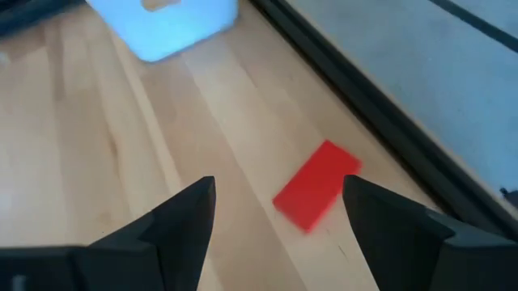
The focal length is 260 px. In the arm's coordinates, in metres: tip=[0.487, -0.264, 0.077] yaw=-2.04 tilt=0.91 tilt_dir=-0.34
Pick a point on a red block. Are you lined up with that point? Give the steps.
Red block: pixel (318, 196)
Where the gripper would land if lowered straight down: (294, 233)
Gap right in the image ≈ 0.019 m
Gap up in the image ≈ 0.021 m
Image right, in the arm's axes = (cos(yaw), sin(yaw)) = (cos(-2.04), sin(-2.04)) = (-0.452, -0.892)
Image up, in the arm's axes = (-sin(yaw), cos(yaw)) = (0.892, -0.452)
Move = gap right * image right + gap up * image up = 0.019 * (-0.452, -0.892) + 0.021 * (0.892, -0.452) = (0.010, -0.026) m
Target = tip + move = (0.487, -0.264) + (0.010, -0.026) = (0.497, -0.290) m
Distance to move = sqrt(0.010^2 + (-0.026)^2) = 0.028 m
Lined up (within 0.02 m)? 0.028 >= 0.02, so no
